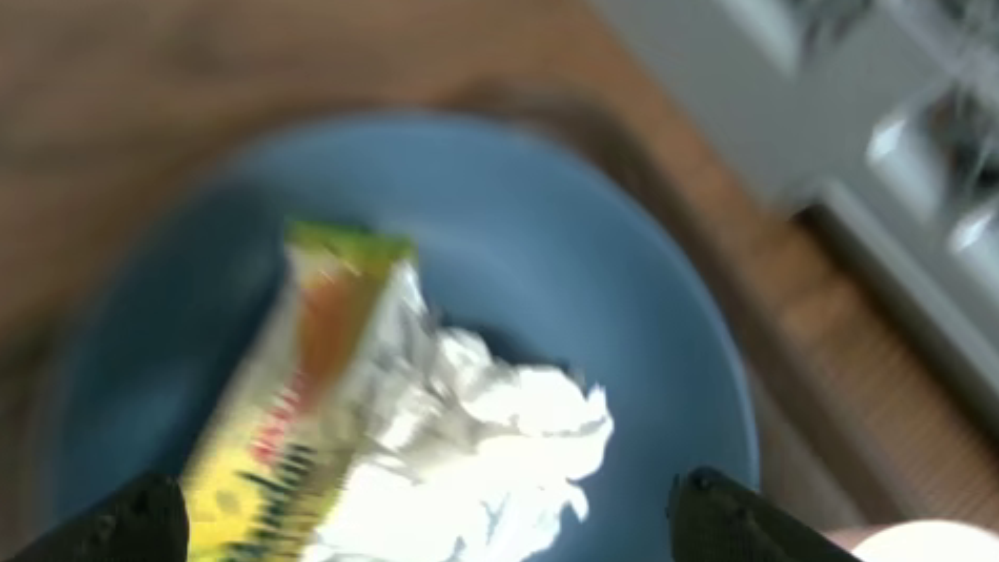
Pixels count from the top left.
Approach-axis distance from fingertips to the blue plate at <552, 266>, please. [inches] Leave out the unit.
5.7

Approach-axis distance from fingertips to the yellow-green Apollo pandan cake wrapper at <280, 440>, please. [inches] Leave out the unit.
3.5

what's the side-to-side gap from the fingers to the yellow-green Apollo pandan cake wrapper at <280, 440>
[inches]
1.6 to the left

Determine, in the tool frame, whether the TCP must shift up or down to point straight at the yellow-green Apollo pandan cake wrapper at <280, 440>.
down

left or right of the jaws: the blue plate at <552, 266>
right

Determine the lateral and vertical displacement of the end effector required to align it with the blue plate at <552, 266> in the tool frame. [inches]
1.8 to the right, 1.3 down

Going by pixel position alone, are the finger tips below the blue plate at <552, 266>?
yes

